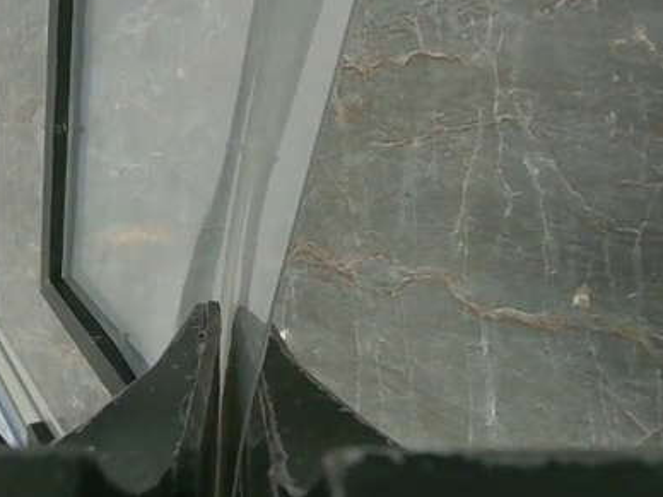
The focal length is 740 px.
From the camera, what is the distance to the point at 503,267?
162mm

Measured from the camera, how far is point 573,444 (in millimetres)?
153

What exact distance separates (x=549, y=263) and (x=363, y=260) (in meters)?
0.056

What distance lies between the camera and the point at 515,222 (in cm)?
15.8

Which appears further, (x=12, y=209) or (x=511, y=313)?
(x=12, y=209)

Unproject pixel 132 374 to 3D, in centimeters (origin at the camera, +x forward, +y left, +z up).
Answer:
(31.5, 8.7, -5.5)

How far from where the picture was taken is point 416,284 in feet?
0.601

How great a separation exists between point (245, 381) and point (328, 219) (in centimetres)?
11.2

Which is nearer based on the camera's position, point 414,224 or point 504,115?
point 504,115

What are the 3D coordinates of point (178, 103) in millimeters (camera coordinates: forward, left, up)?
(270, 57, 54)

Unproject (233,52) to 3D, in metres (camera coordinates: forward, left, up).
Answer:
(0.237, 0.032, 0.064)

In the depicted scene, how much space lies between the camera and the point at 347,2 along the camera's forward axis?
0.631ft

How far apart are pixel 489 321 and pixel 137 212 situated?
0.188 metres

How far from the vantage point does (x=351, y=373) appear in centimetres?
20.5

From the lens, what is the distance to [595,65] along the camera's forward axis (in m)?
0.141

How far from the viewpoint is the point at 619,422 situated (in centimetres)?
14.5

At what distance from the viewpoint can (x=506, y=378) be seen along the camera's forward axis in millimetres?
164

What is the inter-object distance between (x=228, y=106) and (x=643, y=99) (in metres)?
0.141

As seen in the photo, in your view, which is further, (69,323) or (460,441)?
(69,323)

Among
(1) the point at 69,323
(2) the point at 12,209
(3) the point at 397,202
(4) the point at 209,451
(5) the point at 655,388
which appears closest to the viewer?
(4) the point at 209,451

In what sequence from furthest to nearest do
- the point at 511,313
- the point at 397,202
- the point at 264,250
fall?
the point at 264,250 → the point at 397,202 → the point at 511,313

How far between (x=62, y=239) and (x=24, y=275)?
10.1 centimetres

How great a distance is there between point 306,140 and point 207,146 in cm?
5.8
